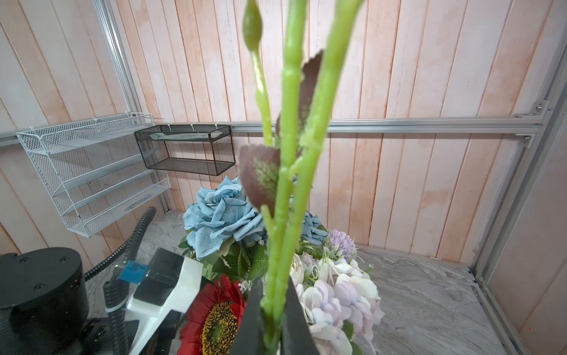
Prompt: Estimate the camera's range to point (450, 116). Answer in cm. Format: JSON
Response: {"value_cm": 47.6}

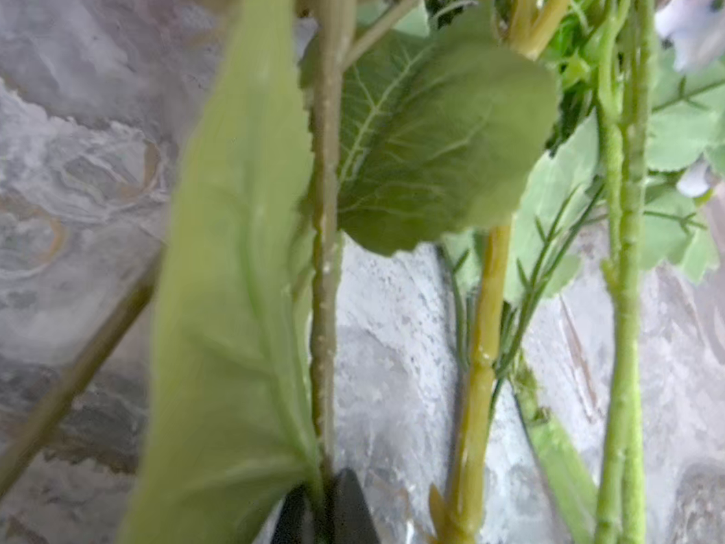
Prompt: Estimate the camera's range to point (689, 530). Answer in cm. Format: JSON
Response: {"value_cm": 25.6}

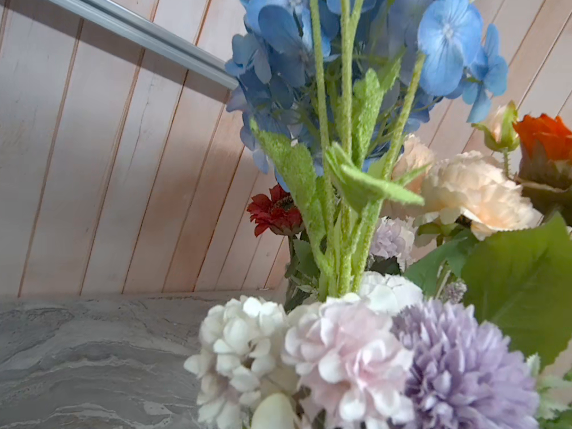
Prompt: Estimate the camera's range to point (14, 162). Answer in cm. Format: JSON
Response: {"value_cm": 53.0}

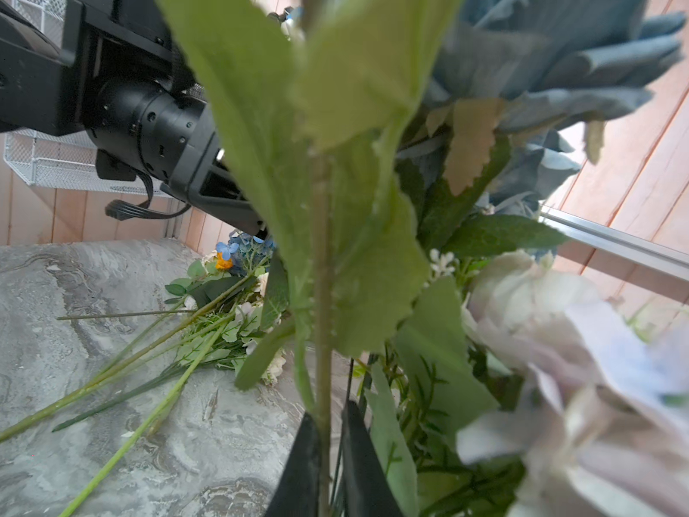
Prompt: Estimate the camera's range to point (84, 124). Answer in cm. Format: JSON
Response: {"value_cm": 17.4}

